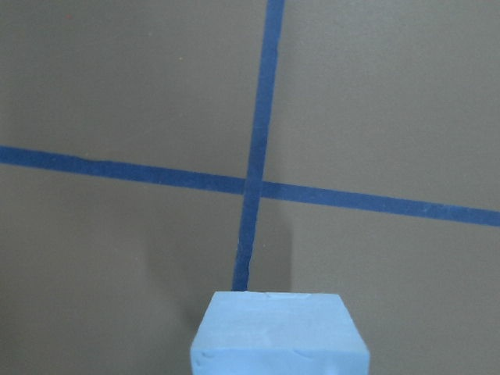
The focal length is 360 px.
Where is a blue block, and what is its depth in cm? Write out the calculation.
Position in the image: (252, 333)
Edge pixels: (197, 333), (358, 333)
Size in pixels = 358 - 197 = 161 px
Actual size: about 5.9 cm
Depth = focal length * actual size / size in pixels = 360 * 5.9 / 161 = 13.2 cm
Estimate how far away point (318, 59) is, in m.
0.212
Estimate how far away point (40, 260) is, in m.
0.211
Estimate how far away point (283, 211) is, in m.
0.219
